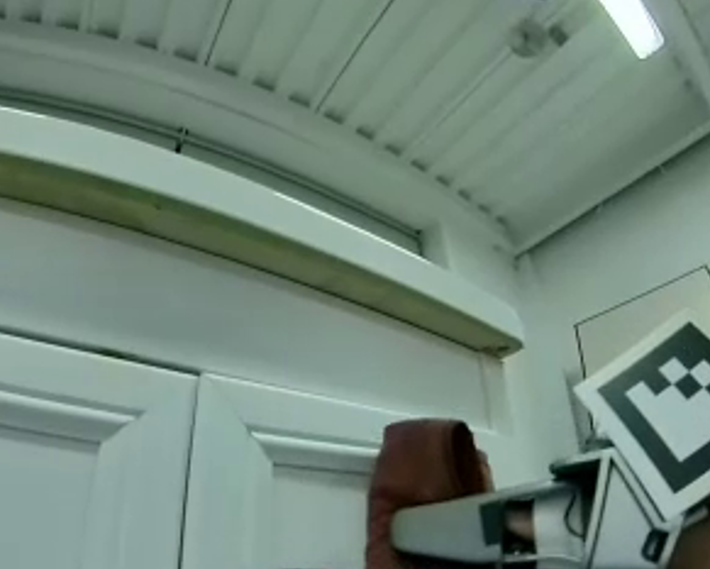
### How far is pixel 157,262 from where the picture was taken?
9.3 inches.

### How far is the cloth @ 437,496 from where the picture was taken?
6.9 inches.

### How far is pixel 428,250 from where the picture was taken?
105.6 inches.

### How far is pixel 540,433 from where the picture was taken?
87.6 inches.

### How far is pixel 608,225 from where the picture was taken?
104.2 inches.

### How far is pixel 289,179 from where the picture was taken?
92.8 inches.

